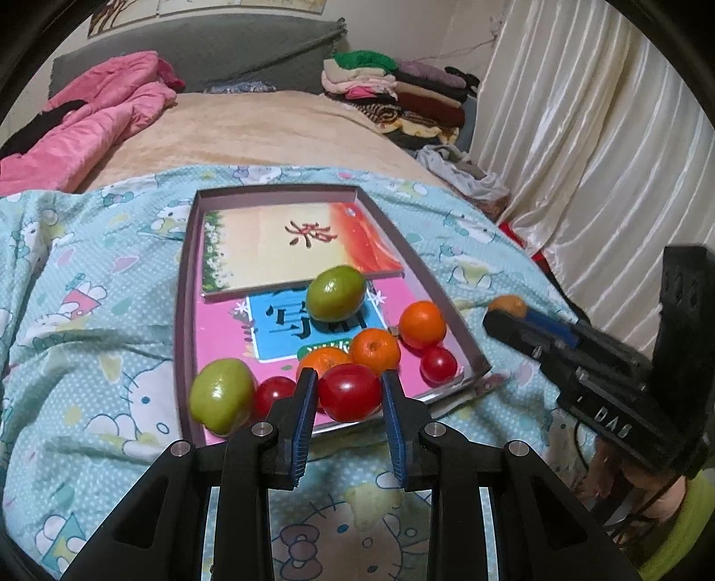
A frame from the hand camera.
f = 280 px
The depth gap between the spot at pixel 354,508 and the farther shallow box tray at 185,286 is 0.06 m.
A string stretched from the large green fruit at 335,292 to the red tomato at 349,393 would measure 0.11 m.
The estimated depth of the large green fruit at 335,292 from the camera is 0.21 m.
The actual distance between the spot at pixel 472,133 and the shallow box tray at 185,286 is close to 1.87 m.
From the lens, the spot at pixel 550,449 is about 0.19 m away.
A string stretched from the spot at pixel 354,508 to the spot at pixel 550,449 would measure 0.20 m.
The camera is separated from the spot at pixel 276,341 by 0.21 m.
